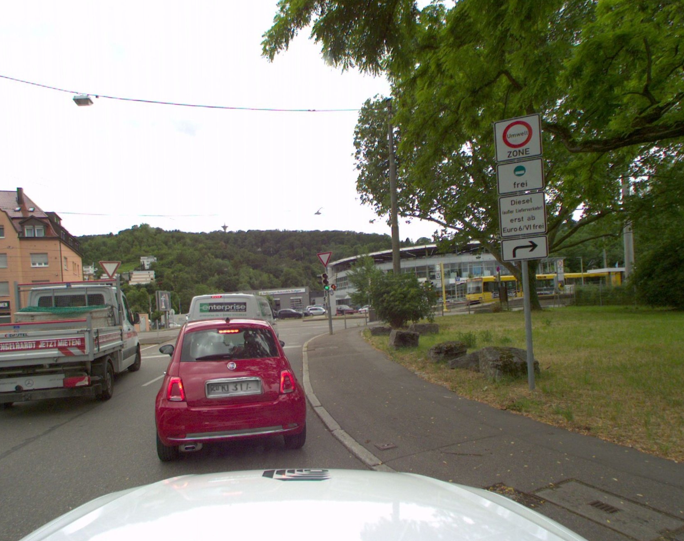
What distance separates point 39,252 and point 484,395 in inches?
2058

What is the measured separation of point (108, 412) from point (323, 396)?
11.7ft

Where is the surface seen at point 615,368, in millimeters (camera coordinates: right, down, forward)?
(4370, 1610, 7062)

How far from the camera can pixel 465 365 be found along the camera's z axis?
27.3 feet

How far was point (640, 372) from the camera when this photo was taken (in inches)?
262

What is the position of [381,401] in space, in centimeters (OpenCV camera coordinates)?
(58, 199, 613)

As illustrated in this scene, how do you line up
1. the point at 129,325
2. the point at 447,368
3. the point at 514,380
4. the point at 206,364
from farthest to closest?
1. the point at 129,325
2. the point at 447,368
3. the point at 514,380
4. the point at 206,364

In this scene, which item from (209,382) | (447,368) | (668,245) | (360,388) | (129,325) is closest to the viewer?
(209,382)

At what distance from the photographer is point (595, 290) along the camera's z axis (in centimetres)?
3275

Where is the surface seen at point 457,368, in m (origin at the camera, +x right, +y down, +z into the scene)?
(2.21, 1.93, 8.11)

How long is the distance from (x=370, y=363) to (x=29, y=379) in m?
6.90

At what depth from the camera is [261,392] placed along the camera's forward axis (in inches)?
157

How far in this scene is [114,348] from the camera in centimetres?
738

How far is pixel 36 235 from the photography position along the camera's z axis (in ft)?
142

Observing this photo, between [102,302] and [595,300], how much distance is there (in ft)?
112

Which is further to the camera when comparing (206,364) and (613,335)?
(613,335)

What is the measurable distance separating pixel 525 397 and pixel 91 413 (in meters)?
6.47

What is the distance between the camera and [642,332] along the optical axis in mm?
11876

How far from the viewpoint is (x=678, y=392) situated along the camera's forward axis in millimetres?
5485

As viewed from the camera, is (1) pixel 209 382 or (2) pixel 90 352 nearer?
(1) pixel 209 382

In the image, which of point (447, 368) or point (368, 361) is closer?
point (447, 368)

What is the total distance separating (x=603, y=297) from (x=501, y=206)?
30.7m

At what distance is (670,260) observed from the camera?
22206mm
